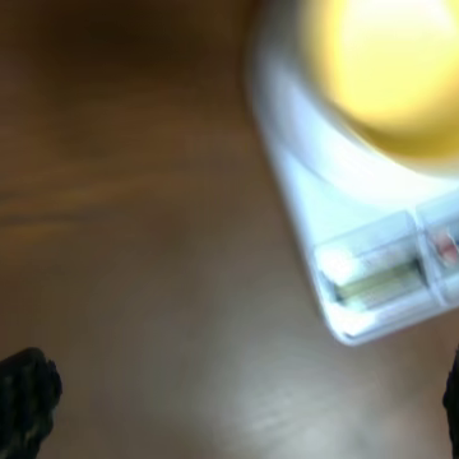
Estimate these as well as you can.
How far must you still advance to be level with the yellow scoop located at (437, 70)? (Unit: cm) A rough figure will do. About 17 centimeters
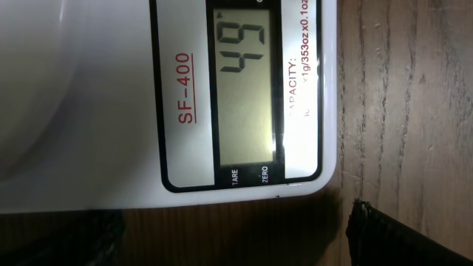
How far must you still advance to be level with the display located at (242, 29)? (Unit: cm) A rough figure will do. About 2 centimeters
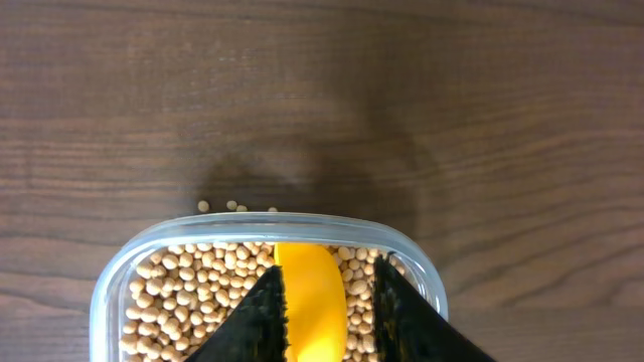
How far must you still advance to be level with the yellow scoop located at (314, 290)? (Unit: cm) A rough figure will do. About 4 centimeters
